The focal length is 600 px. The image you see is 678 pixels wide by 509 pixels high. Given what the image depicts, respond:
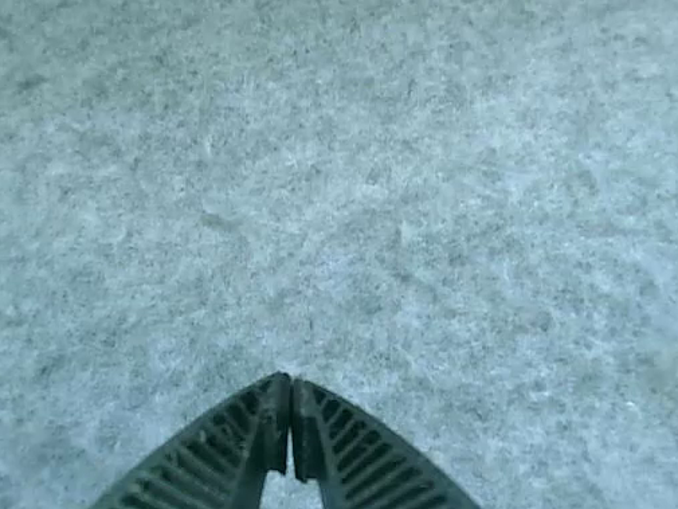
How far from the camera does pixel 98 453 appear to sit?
161 millimetres

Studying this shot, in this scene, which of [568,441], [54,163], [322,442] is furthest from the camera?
[54,163]

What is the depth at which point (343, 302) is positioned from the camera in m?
0.170

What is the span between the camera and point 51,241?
18.6cm

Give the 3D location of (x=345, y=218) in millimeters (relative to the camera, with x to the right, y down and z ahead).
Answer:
(2, -11, 180)

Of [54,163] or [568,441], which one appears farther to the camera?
[54,163]

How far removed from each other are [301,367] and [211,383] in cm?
2.5

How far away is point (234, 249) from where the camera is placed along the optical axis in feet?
0.588

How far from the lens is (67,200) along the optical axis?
0.624 feet

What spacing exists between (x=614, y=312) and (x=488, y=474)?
2.18 inches

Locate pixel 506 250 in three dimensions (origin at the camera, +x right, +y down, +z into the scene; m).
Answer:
(0.048, -0.001, 0.172)

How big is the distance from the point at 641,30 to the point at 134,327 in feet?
0.593

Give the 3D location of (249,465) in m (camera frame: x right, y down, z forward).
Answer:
(-0.015, 0.035, 0.101)

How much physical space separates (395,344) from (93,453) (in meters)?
0.086

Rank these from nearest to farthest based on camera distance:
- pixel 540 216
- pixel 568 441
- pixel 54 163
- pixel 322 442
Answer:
1. pixel 322 442
2. pixel 568 441
3. pixel 540 216
4. pixel 54 163

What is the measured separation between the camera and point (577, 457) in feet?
0.494

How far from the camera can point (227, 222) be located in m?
0.183

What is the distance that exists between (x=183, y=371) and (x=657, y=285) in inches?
5.18

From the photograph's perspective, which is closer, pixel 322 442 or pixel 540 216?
pixel 322 442

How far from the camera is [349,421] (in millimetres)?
114

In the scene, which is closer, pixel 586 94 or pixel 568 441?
pixel 568 441

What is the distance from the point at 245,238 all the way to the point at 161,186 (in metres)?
0.033

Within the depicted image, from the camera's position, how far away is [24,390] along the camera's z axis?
0.555 ft
